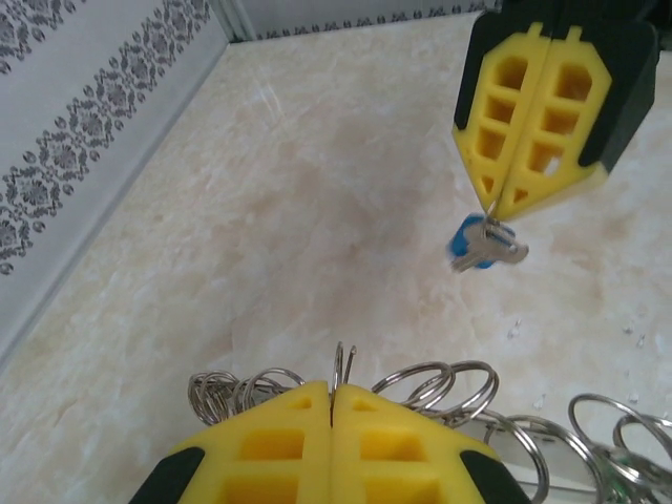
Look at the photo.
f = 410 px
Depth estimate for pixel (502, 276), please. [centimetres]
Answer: ~32.5 centimetres
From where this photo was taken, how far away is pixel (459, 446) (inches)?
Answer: ~2.5 inches
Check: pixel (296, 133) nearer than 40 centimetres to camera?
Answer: no
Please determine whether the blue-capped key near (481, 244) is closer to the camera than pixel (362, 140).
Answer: yes
